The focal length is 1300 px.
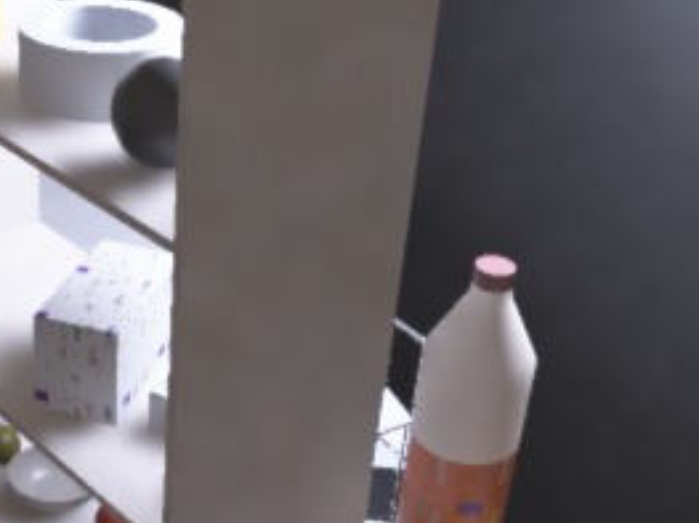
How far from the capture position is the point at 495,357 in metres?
1.000

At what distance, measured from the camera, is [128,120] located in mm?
746

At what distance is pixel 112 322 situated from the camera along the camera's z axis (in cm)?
88.5

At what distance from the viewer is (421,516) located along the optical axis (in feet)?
3.523

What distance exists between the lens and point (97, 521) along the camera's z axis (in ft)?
3.631

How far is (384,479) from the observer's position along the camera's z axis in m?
1.245

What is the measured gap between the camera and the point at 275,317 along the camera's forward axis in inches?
30.67

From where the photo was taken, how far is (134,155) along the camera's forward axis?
0.762 m
